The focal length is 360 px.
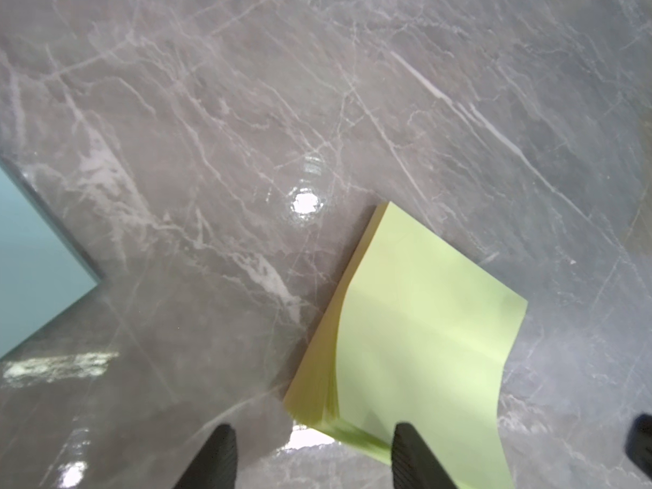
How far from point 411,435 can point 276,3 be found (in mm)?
135

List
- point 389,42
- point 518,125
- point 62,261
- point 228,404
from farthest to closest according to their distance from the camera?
point 518,125
point 389,42
point 228,404
point 62,261

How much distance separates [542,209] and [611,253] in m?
0.050

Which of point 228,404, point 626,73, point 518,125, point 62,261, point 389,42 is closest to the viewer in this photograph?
point 62,261

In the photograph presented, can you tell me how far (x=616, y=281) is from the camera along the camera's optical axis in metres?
0.186

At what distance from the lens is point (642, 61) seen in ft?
0.640

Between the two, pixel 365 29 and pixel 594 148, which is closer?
pixel 365 29

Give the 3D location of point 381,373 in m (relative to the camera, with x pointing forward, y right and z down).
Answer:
(0.115, 0.017, 0.038)

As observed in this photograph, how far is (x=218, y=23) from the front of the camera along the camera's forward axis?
0.389 ft

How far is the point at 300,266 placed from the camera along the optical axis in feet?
0.421

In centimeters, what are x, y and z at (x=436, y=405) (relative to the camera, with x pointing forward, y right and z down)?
(12.3, 3.7, 5.1)

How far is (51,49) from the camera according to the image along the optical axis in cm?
10.2

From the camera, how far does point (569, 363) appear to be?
0.572ft

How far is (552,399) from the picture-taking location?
171mm

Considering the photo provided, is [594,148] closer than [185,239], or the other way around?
[185,239]

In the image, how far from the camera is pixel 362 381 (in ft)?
0.358

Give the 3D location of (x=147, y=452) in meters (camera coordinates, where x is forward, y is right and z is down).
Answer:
(0.111, -0.056, 0.060)

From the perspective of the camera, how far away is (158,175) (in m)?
0.112

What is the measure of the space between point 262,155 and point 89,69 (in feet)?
0.184

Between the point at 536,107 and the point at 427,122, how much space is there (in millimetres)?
61

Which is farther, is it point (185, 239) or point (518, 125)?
point (518, 125)

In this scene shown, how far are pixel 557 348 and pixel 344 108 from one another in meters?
0.143

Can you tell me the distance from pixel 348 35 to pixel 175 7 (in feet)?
0.199
